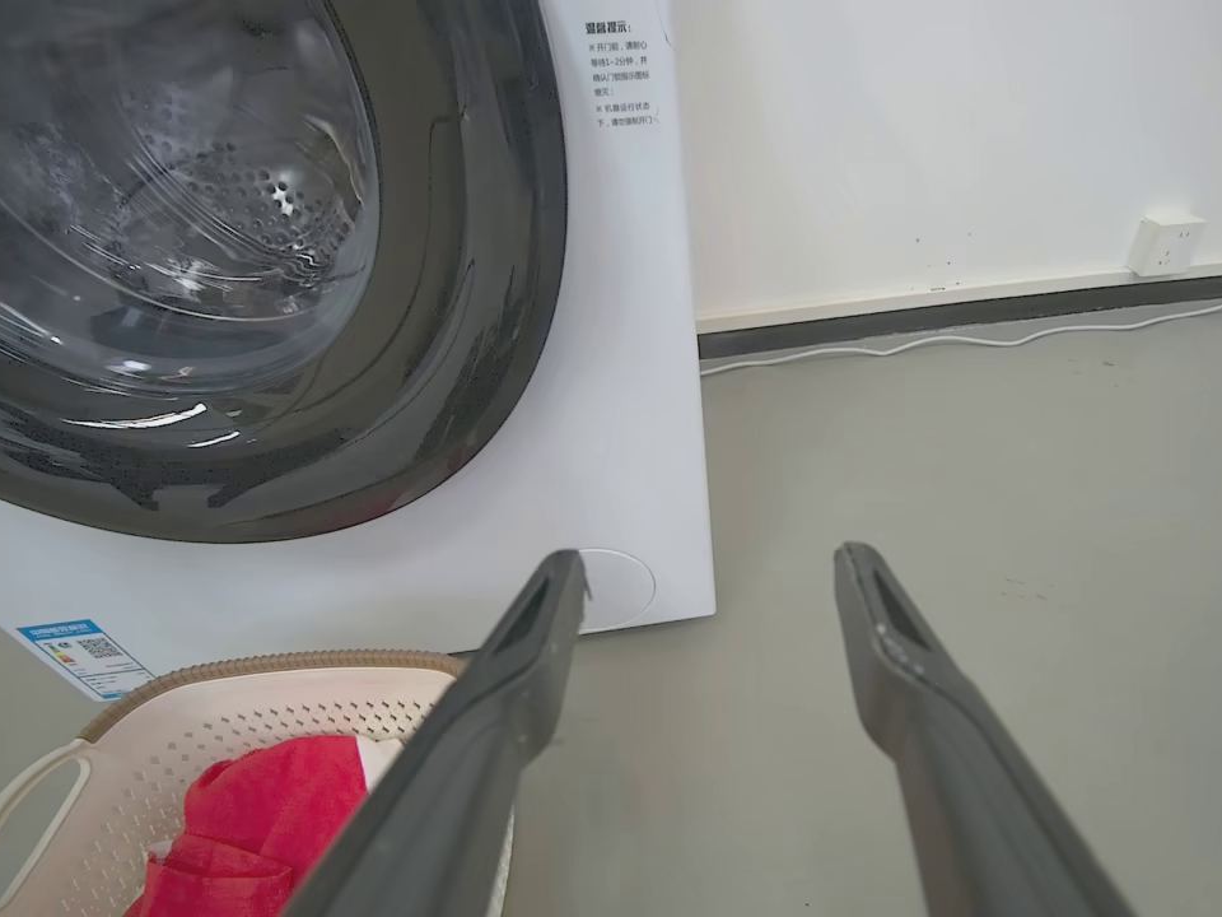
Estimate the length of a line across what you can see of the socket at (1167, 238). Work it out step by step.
Actual size ≈ 10.3 cm
Opposite edges: (1155, 275), (1176, 213)
Size in the image = √((1176 − 1155)² + (275 − 213)²) = 65 px
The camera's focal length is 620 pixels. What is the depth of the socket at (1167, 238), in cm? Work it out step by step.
Distance = focal length × actual size / size in the image = 620 × 10.3 / 65 = 98.2 cm
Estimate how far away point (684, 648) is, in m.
0.622
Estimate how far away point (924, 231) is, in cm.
100.1
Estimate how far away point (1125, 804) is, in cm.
48.0
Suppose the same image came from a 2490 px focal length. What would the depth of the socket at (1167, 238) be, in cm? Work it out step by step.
Distance = focal length × actual size / size in the image = 2490 × 10.3 / 65 = 394.6 cm
